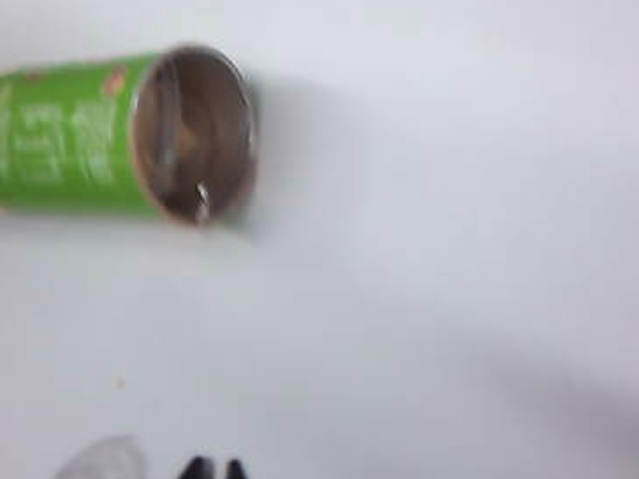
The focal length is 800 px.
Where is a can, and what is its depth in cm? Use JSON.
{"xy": [148, 132], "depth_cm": 28.6}
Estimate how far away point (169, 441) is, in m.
0.33
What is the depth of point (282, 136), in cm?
33.2
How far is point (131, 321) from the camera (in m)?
0.35
